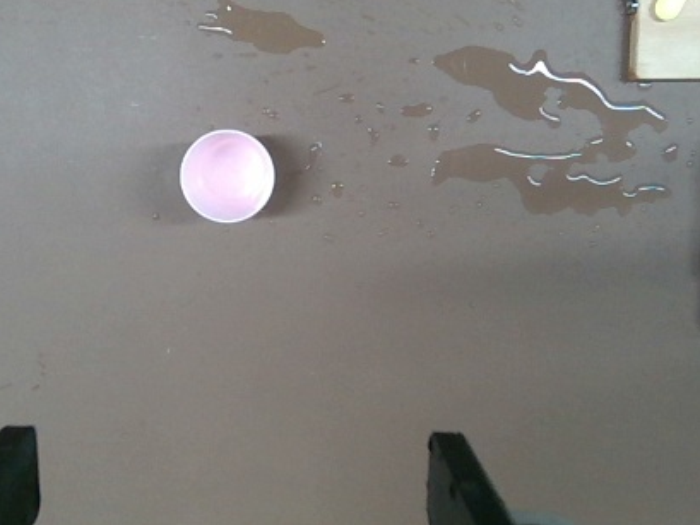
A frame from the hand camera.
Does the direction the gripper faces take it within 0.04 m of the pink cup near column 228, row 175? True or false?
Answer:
false
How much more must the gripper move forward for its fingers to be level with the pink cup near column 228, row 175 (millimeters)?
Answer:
about 428 mm
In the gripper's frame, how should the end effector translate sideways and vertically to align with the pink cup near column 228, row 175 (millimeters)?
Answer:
34 mm to the left, then 62 mm up
